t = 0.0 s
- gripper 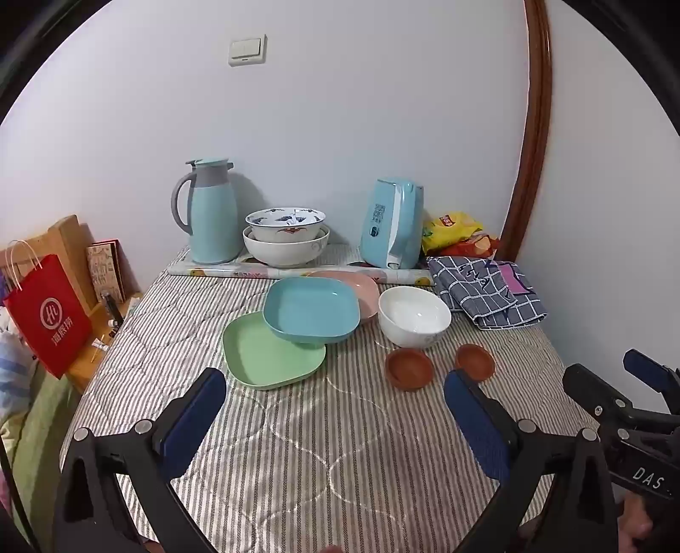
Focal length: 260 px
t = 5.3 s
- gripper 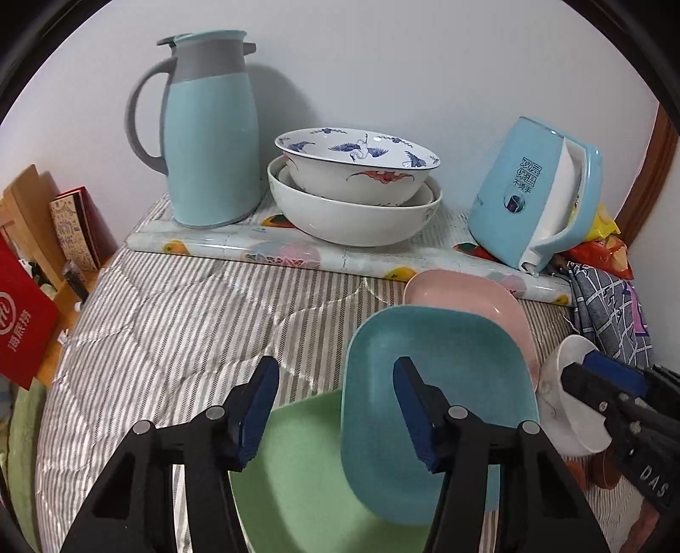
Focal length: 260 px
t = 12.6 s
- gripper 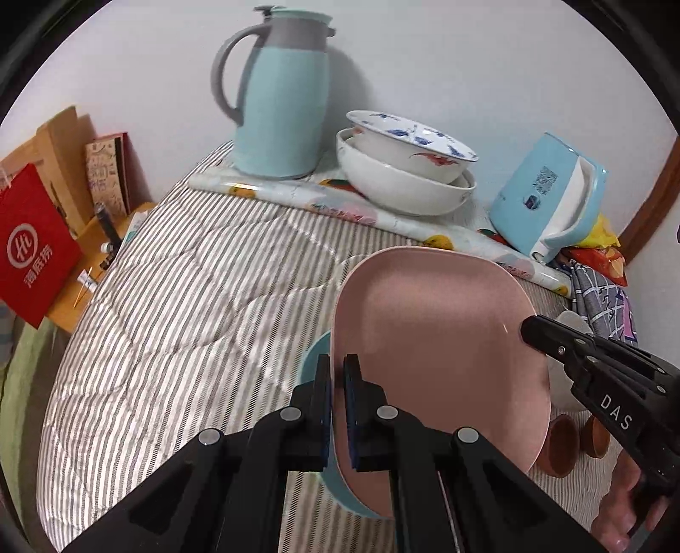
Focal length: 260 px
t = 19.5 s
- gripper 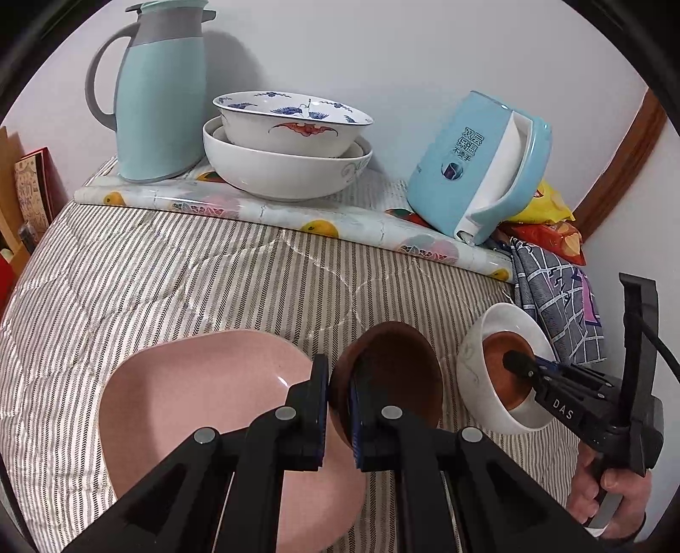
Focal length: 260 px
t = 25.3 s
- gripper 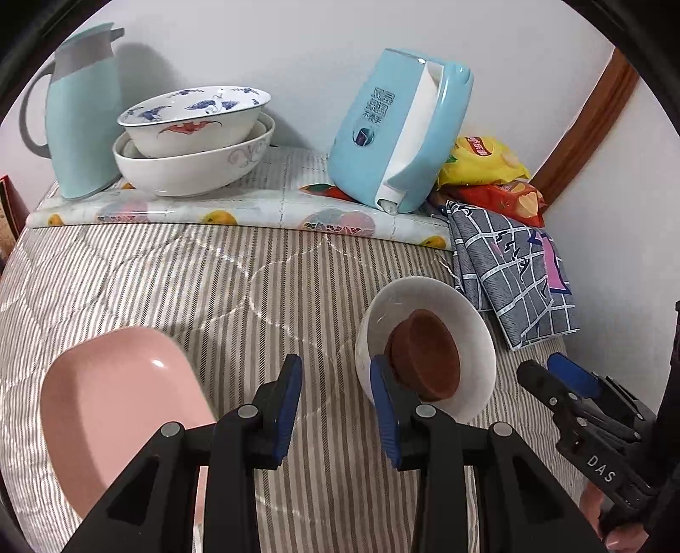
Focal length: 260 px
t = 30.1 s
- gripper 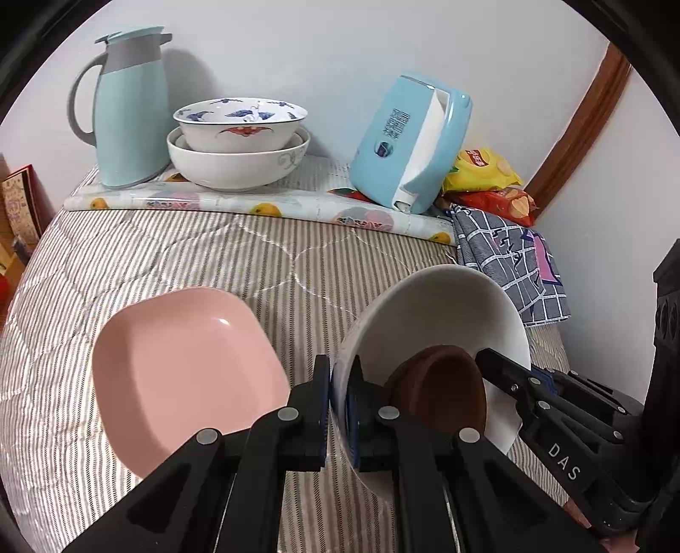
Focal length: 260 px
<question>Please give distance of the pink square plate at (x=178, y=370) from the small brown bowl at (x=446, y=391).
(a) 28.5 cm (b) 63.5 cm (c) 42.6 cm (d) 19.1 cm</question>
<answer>d</answer>
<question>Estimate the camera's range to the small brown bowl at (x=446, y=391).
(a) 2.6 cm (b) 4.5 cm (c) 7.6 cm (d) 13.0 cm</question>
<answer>d</answer>
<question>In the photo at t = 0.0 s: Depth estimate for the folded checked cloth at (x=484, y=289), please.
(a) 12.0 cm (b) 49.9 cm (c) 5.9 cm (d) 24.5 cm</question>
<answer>b</answer>
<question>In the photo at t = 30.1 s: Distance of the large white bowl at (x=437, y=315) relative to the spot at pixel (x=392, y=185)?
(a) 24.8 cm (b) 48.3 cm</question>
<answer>a</answer>
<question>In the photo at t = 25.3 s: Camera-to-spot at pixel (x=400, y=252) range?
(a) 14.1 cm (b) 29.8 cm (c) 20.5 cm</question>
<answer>b</answer>
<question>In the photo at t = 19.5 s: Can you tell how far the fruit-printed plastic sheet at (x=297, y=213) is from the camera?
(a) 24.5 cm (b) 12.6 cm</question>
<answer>a</answer>
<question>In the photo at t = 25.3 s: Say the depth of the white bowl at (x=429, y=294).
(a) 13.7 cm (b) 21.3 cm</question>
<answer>b</answer>
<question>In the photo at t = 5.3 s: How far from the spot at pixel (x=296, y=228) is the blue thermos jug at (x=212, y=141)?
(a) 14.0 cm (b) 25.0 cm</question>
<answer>a</answer>
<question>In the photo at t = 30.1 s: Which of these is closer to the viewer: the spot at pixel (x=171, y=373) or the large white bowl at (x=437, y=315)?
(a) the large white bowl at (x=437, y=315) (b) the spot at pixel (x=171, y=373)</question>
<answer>a</answer>
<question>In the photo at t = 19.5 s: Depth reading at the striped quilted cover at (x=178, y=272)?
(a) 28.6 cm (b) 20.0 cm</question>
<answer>b</answer>
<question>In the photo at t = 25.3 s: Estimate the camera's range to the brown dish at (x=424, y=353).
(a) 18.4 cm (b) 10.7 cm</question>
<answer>a</answer>
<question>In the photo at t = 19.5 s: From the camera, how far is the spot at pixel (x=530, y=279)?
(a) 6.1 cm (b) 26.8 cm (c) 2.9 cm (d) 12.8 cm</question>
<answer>b</answer>
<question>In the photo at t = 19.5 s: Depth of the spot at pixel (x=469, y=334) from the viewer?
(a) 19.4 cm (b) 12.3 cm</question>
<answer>a</answer>
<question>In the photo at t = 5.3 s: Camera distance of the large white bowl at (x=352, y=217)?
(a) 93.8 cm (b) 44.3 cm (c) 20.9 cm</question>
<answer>c</answer>
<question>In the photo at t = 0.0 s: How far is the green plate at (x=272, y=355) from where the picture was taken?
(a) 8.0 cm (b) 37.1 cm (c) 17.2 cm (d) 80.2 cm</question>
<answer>b</answer>
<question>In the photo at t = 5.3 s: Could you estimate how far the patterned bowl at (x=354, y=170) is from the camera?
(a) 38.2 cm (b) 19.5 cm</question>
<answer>b</answer>
